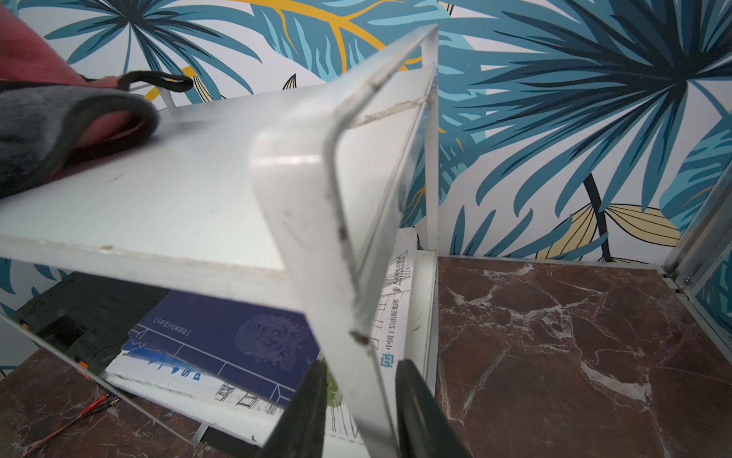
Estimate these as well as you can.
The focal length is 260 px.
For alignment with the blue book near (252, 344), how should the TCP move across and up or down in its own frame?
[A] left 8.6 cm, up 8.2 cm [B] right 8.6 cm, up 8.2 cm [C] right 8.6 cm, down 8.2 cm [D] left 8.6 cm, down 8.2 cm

D

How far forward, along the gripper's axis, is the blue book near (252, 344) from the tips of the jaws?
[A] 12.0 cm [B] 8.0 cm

B

